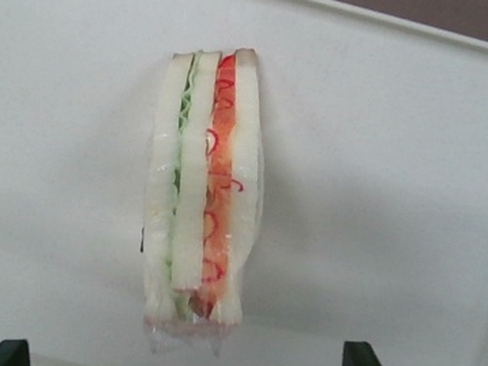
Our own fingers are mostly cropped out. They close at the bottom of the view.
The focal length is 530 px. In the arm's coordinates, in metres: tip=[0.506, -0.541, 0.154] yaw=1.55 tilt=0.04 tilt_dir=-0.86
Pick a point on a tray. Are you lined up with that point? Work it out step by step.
Tray: at (431, 152)
Going straight down, the gripper lands at: (202, 286)
Error right in the picture: about 0.124 m
Error up in the picture: about 0.039 m
Picture right, in the arm's axes = (cos(yaw), sin(yaw)) = (cos(1.55), sin(1.55)) = (0.021, 1.000)
Picture up, in the arm's axes = (-sin(yaw), cos(yaw)) = (-1.000, 0.021)
Move = error right * picture right + error up * picture up = 0.124 * (0.021, 1.000) + 0.039 * (-1.000, 0.021) = (-0.036, 0.125) m
New position = tip + move = (0.506, -0.541) + (-0.036, 0.125) = (0.470, -0.416) m
Length of the move = sqrt((-0.036)^2 + 0.125^2) = 0.130 m
Lined up (within 0.02 m)? 0.130 >= 0.02, so no
